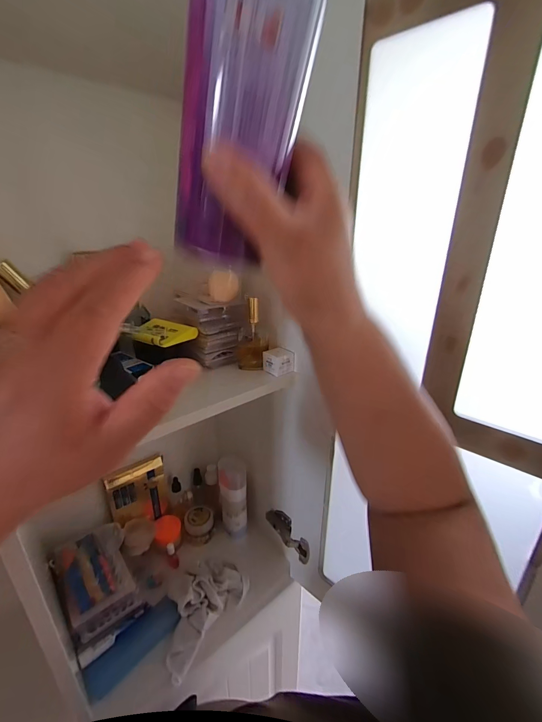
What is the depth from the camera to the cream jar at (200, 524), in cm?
74.6
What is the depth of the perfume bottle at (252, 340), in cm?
53.4
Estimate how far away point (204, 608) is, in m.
0.570
